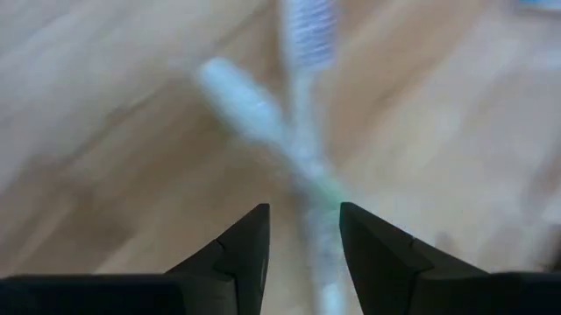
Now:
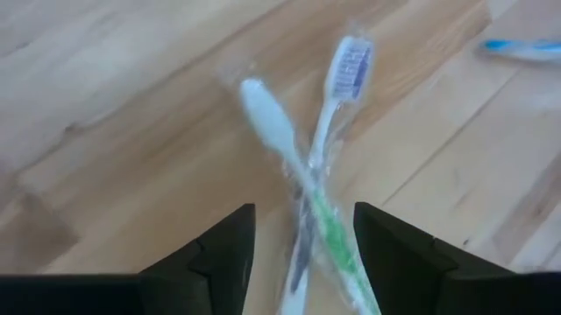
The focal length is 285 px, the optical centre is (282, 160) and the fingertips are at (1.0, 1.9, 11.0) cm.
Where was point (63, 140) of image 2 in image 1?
[107, 126]
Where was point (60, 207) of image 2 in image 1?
[111, 200]
